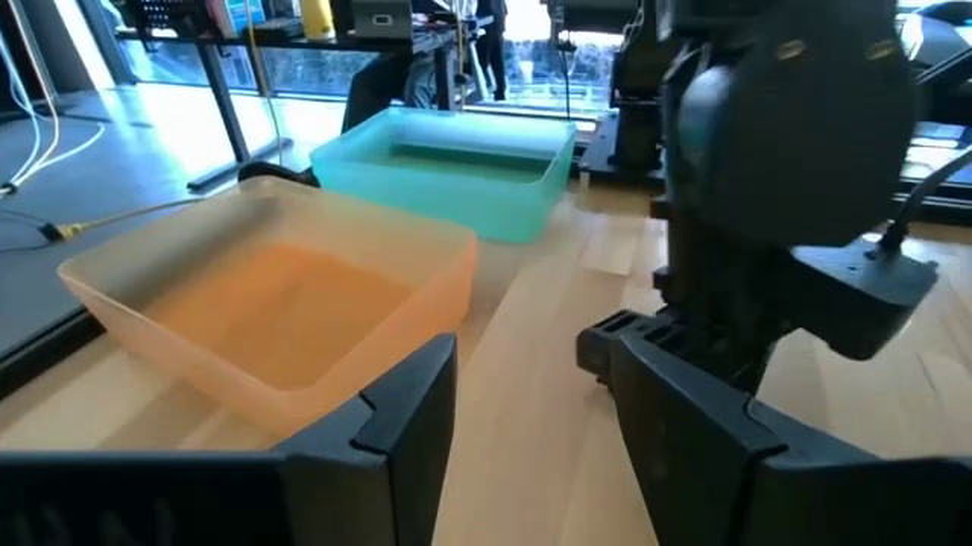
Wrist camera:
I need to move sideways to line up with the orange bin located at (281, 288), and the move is 19.8 centimetres left.
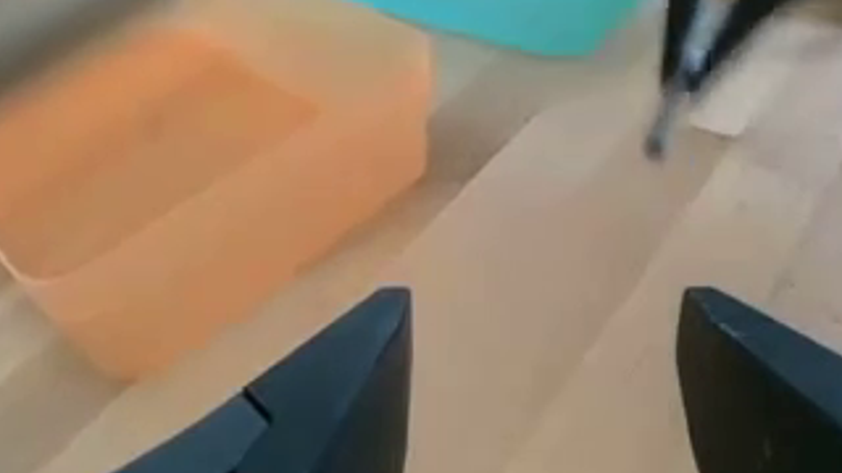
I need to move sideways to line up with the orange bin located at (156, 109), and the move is 18.2 centimetres left.
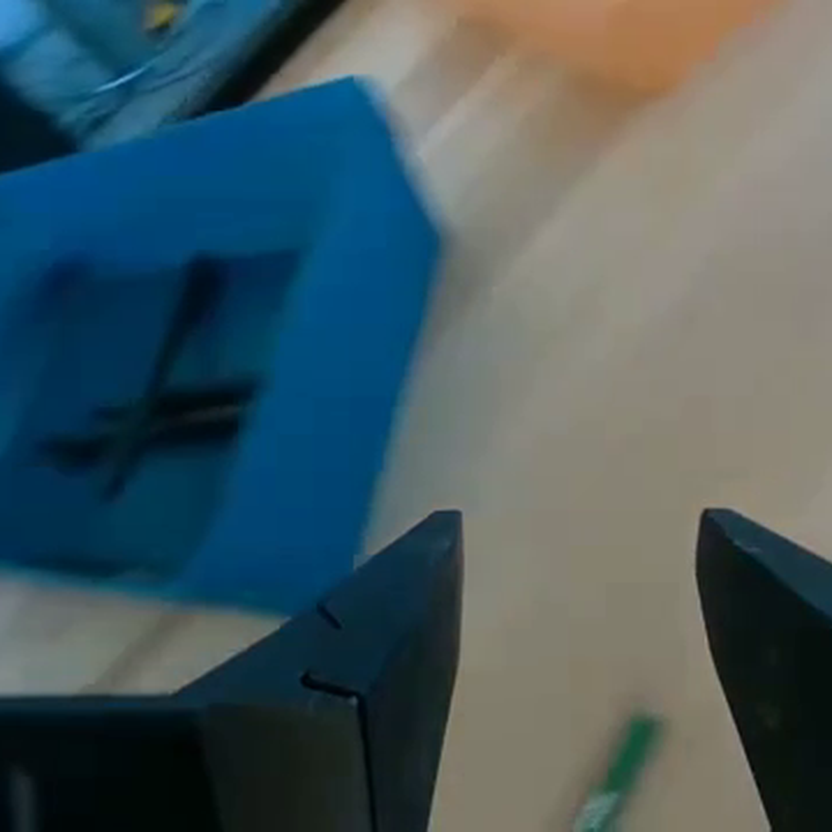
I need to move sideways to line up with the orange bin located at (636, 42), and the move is 3.6 centimetres right.
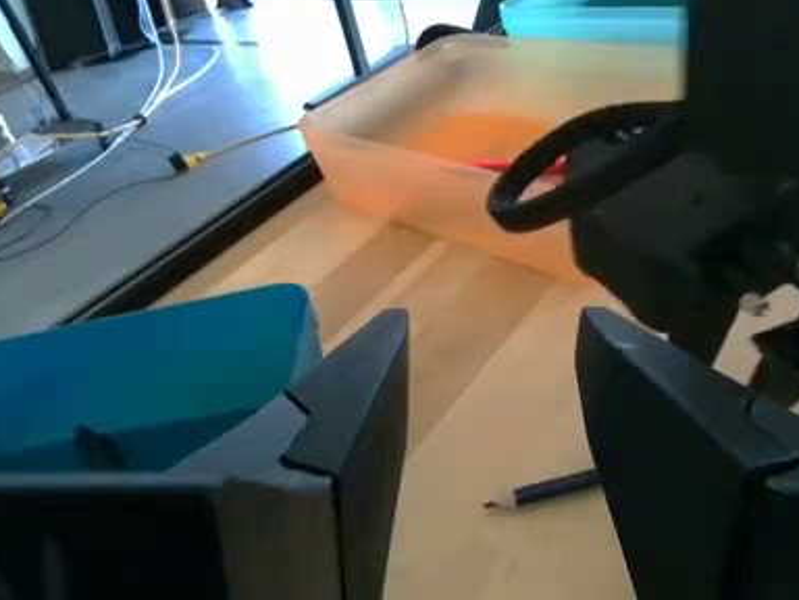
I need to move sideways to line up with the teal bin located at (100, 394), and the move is 18.4 centimetres left.
